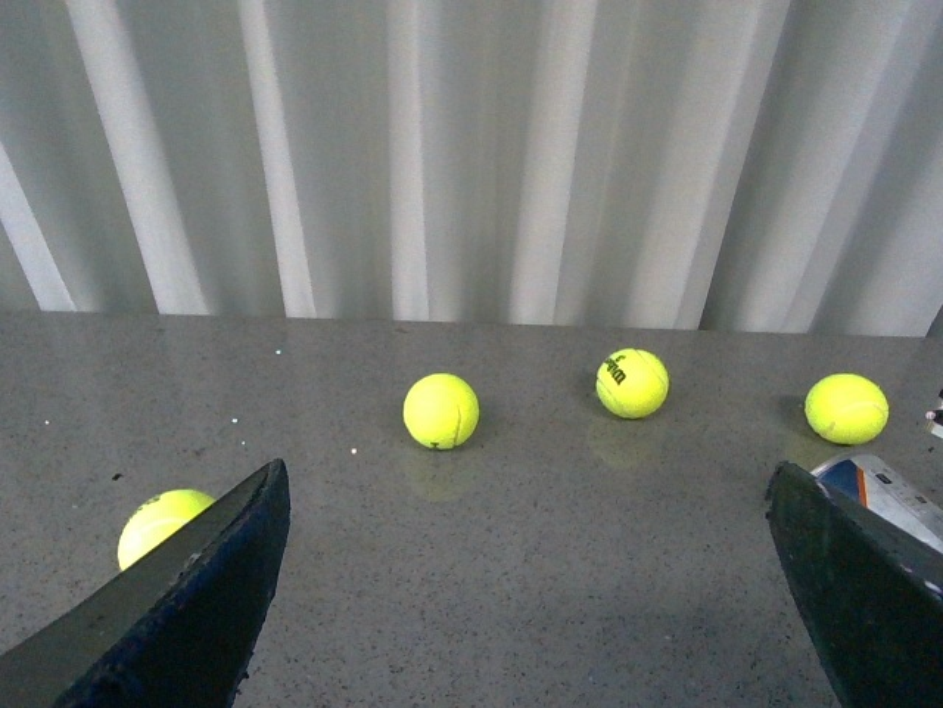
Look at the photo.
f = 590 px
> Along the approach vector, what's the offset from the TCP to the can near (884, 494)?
22.8 cm
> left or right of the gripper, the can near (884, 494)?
Right
